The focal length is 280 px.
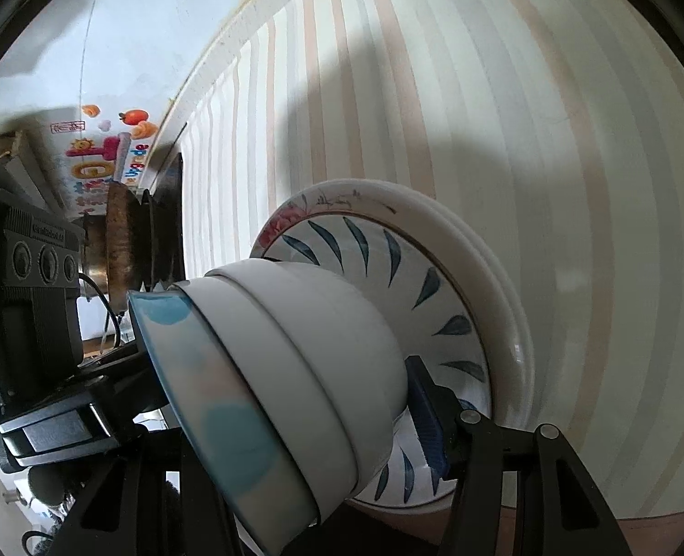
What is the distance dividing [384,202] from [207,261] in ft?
1.072

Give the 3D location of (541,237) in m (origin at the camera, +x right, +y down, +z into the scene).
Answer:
(0.091, -0.019, 0.105)

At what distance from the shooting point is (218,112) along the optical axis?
12.52 inches

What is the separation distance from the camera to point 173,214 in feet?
1.532

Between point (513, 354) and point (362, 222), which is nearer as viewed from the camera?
point (513, 354)

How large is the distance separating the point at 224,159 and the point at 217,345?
31.0cm

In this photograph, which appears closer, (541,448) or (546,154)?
(541,448)

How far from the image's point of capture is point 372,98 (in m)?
0.158

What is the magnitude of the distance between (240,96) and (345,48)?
6.67 inches

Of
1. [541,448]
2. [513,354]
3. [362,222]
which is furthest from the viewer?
[362,222]

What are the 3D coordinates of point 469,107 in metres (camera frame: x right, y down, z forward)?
(0.066, -0.089, 0.117)

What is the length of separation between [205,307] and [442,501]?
142 millimetres

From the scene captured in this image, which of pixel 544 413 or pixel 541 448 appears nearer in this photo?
pixel 541 448

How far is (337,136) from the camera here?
0.183 meters

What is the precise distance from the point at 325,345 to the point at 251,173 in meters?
0.241

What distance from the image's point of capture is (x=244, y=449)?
0.060 meters

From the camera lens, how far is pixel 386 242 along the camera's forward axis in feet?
0.408

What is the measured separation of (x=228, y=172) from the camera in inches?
11.86

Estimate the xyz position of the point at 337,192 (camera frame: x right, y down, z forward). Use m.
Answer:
(-0.002, -0.042, 0.136)

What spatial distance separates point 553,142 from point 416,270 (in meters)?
0.093

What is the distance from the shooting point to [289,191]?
0.226m

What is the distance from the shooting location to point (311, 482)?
0.212ft

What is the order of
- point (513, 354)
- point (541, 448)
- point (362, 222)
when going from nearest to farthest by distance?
1. point (541, 448)
2. point (513, 354)
3. point (362, 222)
